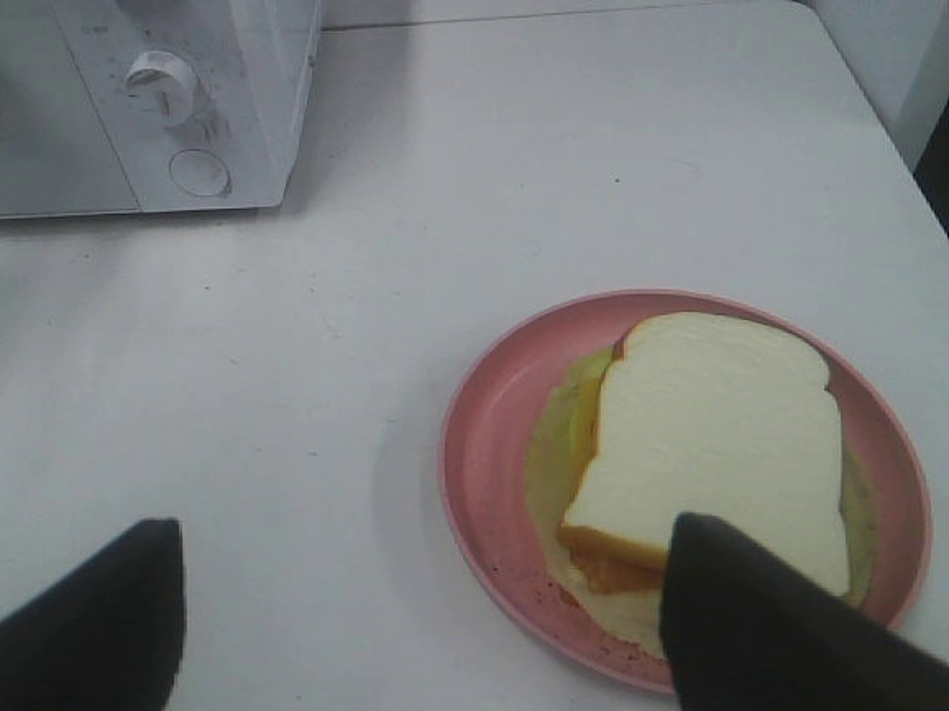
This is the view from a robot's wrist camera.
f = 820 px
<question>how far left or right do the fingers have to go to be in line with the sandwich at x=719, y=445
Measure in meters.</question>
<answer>Should be 0.130 meters right.</answer>
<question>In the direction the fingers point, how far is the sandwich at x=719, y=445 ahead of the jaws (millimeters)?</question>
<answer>That'd be 209 millimeters.</answer>
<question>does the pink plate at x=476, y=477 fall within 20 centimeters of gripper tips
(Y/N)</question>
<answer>N</answer>
